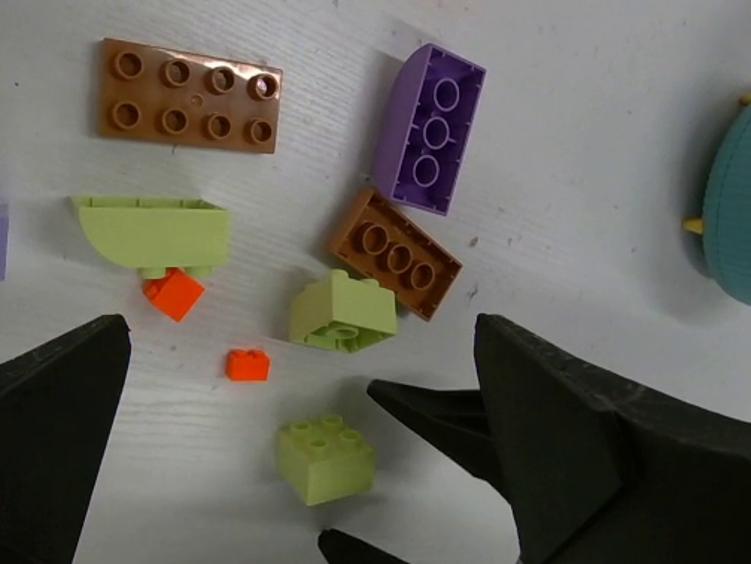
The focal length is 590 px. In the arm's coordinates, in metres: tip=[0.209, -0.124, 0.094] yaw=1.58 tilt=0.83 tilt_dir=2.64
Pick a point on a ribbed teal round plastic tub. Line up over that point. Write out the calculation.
Ribbed teal round plastic tub: at (748, 202)
Spot straight below the gripper: (198, 268)
Offset right in the picture ≈ 0.294 m
Offset up in the picture ≈ 0.015 m
Picture right, in the arm's axes = (cos(yaw), sin(yaw)) = (cos(1.58), sin(1.58)) = (-0.009, 1.000)
Picture up, in the arm's axes = (-sin(yaw), cos(yaw)) = (-1.000, -0.009)
Move = offset right × picture right + offset up × picture up = 0.294 × (-0.009, 1.000) + 0.015 × (-1.000, -0.009) = (-0.018, 0.294) m
Goal = tip + move = (0.209, -0.124) + (-0.018, 0.294) = (0.191, 0.170) m
Length of the move = √((-0.018)² + 0.294²) = 0.295 m
Lined up already (within 0.02 m)? 0.295 ≥ 0.02, so no
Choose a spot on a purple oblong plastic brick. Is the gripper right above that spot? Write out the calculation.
Purple oblong plastic brick: at (437, 90)
Spot straight below the gripper: (198, 268)
Offset right in the picture ≈ 0.100 m
Offset up in the picture ≈ 0.069 m
Picture right, in the arm's axes = (cos(yaw), sin(yaw)) = (cos(1.58), sin(1.58)) = (-0.009, 1.000)
Picture up, in the arm's axes = (-sin(yaw), cos(yaw)) = (-1.000, -0.009)
Move = offset right × picture right + offset up × picture up = 0.100 × (-0.009, 1.000) + 0.069 × (-1.000, -0.009) = (-0.070, 0.099) m
Goal = tip + move = (0.209, -0.124) + (-0.070, 0.099) = (0.139, -0.025) m
Length of the move = √((-0.070)² + 0.099²) = 0.121 m
Lined up (within 0.02 m)? 0.121 ≥ 0.02, so no
